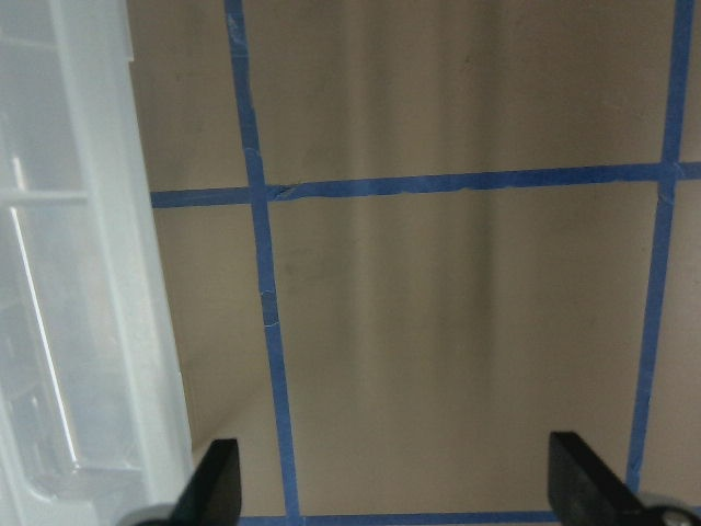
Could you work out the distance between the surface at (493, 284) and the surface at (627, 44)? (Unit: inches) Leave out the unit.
5.9

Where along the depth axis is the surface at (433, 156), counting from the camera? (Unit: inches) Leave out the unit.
11.6

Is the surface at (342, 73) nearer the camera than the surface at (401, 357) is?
yes

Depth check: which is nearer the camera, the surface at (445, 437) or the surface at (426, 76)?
surface at (426, 76)

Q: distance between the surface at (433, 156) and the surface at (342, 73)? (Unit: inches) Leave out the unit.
2.7

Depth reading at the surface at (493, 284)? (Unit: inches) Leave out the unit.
12.4

